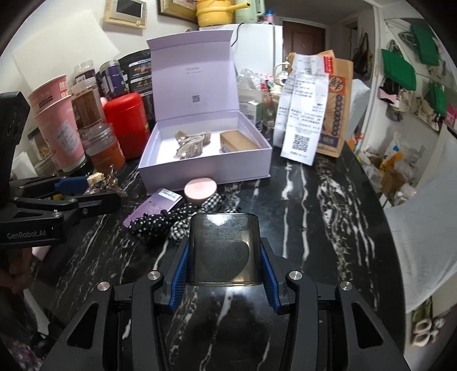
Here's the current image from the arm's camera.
<question>What is the distance between the camera and the smoky translucent curved clip?</question>
<answer>Roughly 9.7 centimetres.</answer>
<question>i need the depth for the open lilac gift box</question>
<answer>Roughly 27.6 centimetres.</answer>
<question>What width must the gripper clear to close on the smoky translucent curved clip?</question>
<answer>Roughly 4.3 centimetres.</answer>
<question>Any idea how far the open lilac gift box at (206,168) is from the smoky translucent curved clip at (226,248)?</question>
<answer>Roughly 19.5 centimetres.</answer>
